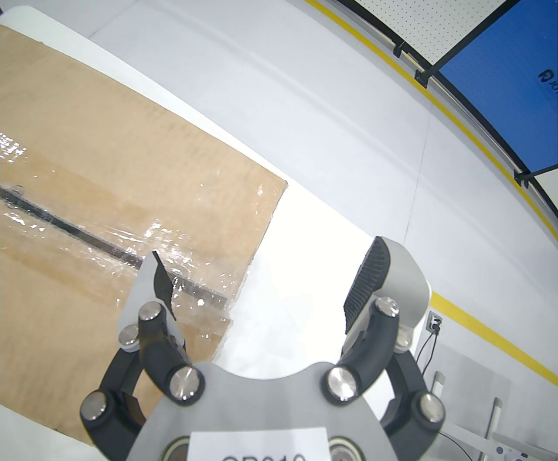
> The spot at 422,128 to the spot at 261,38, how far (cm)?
Approximately 127.6 centimetres.
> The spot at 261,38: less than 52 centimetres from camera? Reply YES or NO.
NO.
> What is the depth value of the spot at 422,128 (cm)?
Approximately 147.6 centimetres.
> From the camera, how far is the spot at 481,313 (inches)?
Approximately 52.1 inches.
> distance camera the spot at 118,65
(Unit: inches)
Approximately 12.9 inches.
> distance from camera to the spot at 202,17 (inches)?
Approximately 44.6 inches.
